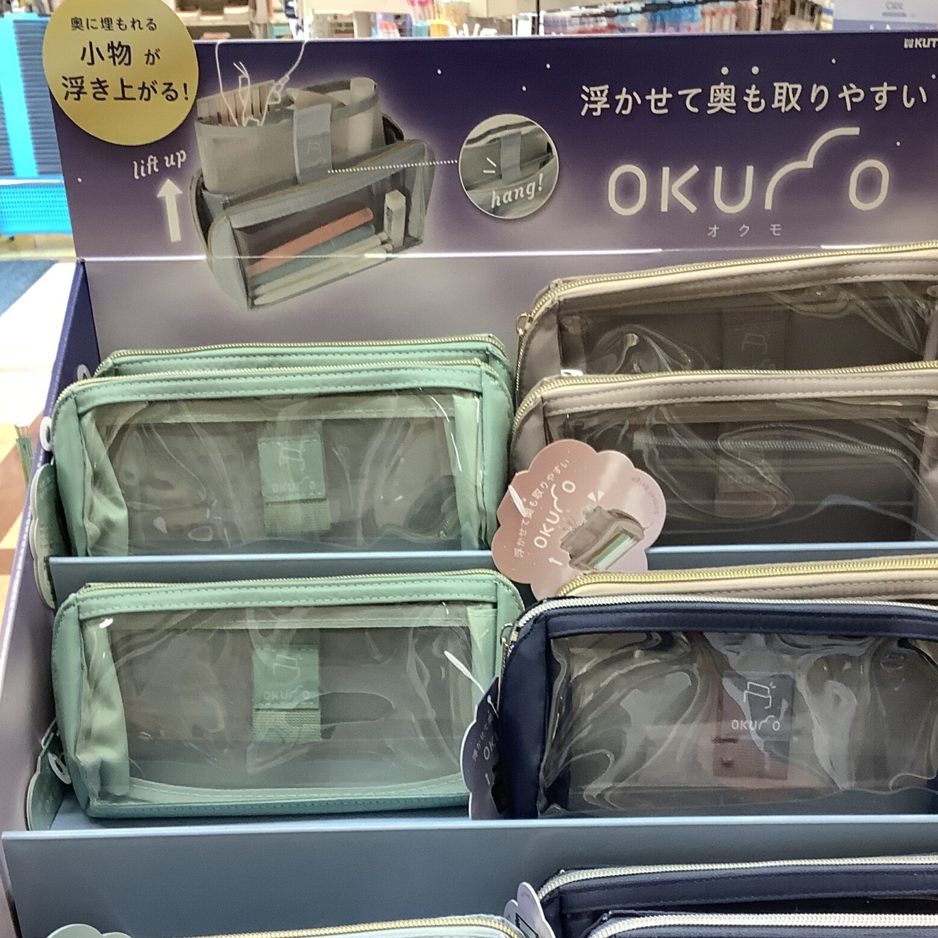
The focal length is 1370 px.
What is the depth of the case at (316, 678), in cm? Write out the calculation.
Opposite edges: (52, 684), (498, 666)
True size ≈ 19.3 cm
Apparent size = √((498 - 52)² + (684 - 666)²) = 446 px
Depth = focal length × true size / apparent size = 1370 × 19.3 / 446 = 59.3 cm
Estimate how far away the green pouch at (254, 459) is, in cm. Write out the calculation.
Opposite edges: (53, 453), (508, 441)
True size ≈ 20.2 cm
Apparent size = √((508 - 53)² + (453 - 441)²) = 455 px
Depth = focal length × true size / apparent size = 1370 × 20.2 / 455 = 60.8 cm
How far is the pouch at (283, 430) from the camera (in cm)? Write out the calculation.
Opposite edges: (51, 452), (509, 436)
True size ≈ 20.3 cm
Apparent size = √((509 - 51)² + (452 - 436)²) = 458 px
Depth = focal length × true size / apparent size = 1370 × 20.3 / 458 = 60.7 cm
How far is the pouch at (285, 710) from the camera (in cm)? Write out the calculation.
Opposite edges: (54, 685), (497, 670)
True size ≈ 19.2 cm
Apparent size = √((497 - 54)² + (685 - 670)²) = 443 px
Depth = focal length × true size / apparent size = 1370 × 19.2 / 443 = 59.4 cm
